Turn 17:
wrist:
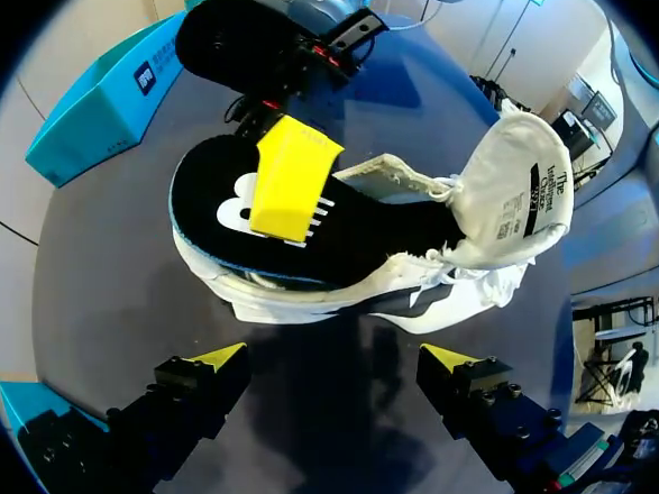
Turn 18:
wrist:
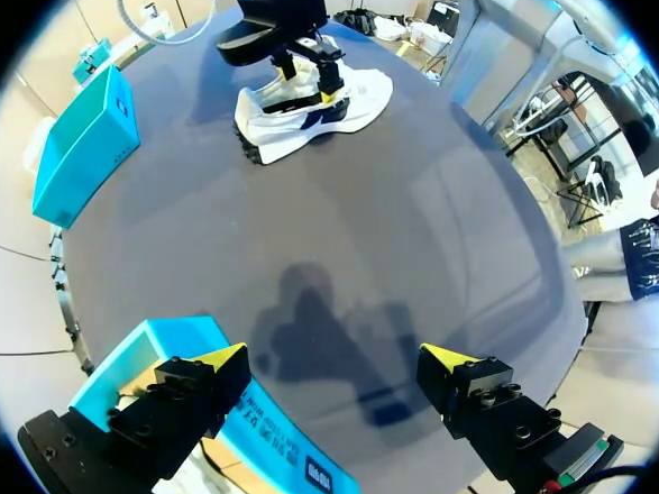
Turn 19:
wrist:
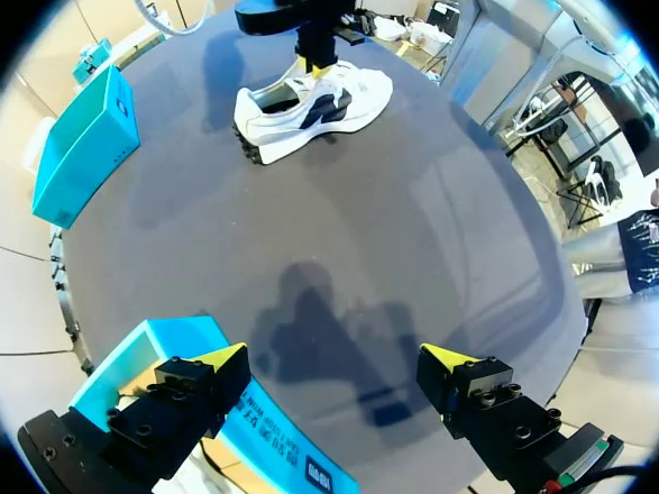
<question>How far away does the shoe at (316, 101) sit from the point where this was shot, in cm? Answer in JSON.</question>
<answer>{"estimate_cm": 29.0}</answer>
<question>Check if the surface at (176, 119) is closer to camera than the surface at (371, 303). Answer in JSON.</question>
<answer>{"estimate": false}</answer>
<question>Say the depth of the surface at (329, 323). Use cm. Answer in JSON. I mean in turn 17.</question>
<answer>{"estimate_cm": 19.7}</answer>
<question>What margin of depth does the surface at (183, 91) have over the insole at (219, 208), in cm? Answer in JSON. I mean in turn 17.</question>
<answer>{"estimate_cm": 22.6}</answer>
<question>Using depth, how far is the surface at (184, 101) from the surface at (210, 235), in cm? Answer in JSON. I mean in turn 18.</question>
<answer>{"estimate_cm": 35.4}</answer>
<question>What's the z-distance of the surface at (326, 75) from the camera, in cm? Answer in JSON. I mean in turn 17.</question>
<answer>{"estimate_cm": 10.0}</answer>
